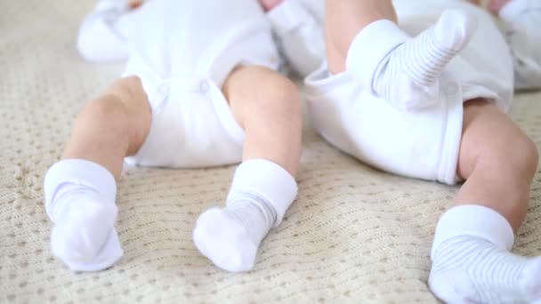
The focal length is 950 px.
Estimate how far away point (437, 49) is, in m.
0.645
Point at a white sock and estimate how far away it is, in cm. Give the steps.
Pixel: (407, 59)
Edges: (357, 77), (474, 31)
Size in the image = √((474 − 357)² + (77 − 31)²) = 126 px
Actual size ≈ 9.0 cm
Depth = focal length × actual size / size in the image = 950 × 9.0 / 126 = 67.9 cm
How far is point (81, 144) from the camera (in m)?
0.696
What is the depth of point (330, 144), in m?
0.822
